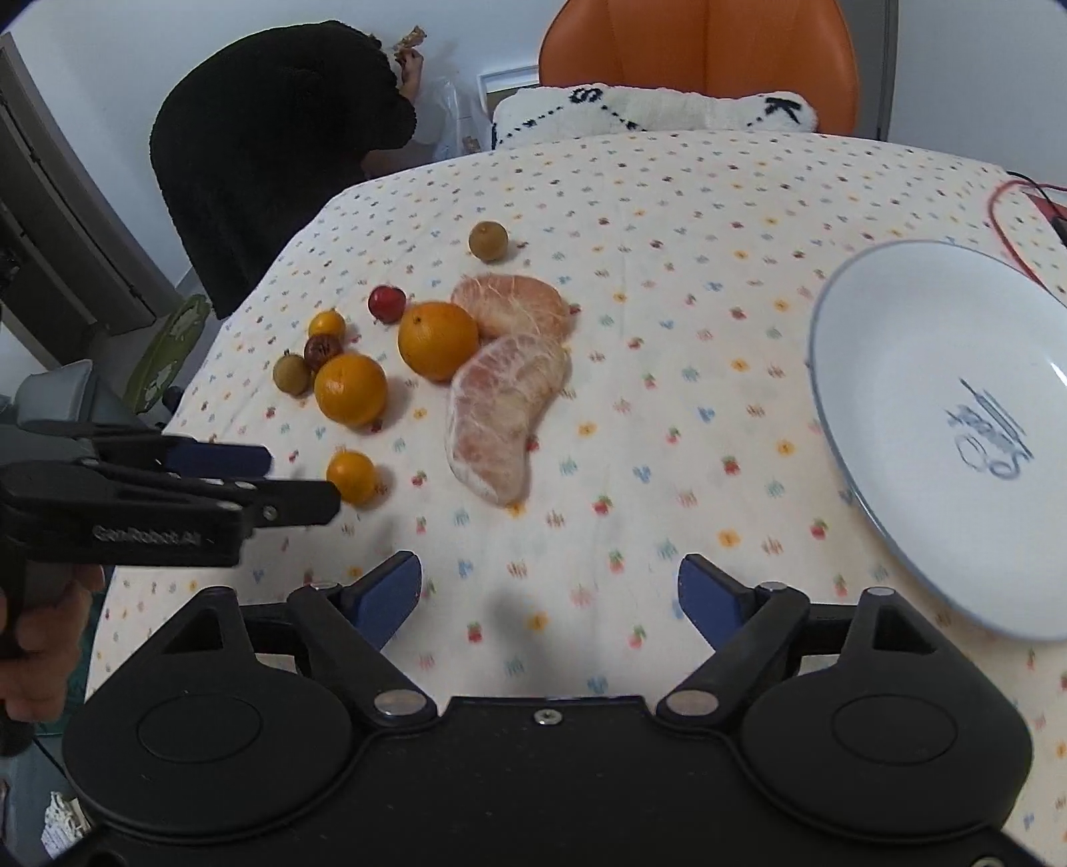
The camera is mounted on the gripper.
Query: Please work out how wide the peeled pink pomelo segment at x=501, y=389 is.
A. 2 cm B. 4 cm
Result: B
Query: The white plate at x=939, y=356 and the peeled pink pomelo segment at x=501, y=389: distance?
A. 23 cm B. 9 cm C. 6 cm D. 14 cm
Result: A
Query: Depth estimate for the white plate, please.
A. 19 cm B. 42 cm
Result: A
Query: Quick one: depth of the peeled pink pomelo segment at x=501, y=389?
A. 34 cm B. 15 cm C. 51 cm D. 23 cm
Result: D
